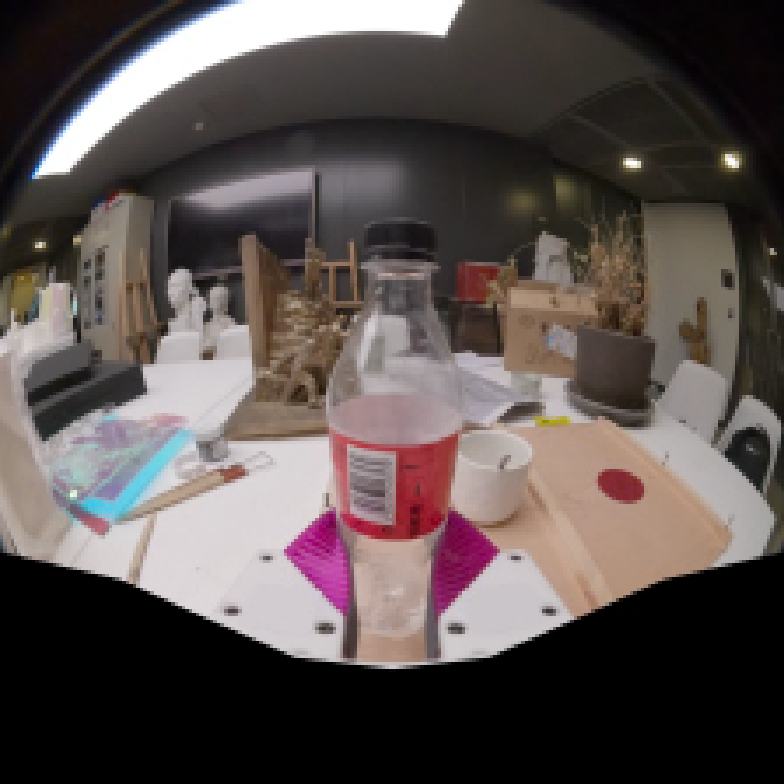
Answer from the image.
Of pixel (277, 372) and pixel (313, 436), pixel (313, 436) is lower.
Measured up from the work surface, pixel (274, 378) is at 8.4 cm.
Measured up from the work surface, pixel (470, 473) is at 8.2 cm.
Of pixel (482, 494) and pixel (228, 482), pixel (482, 494) is higher.
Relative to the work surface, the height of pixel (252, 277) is 29.3 cm.
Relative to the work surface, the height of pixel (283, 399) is 4.2 cm.
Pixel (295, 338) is 15.3 cm above the work surface.
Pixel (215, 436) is 4.4 cm above the work surface.
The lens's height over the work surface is 25.9 cm.
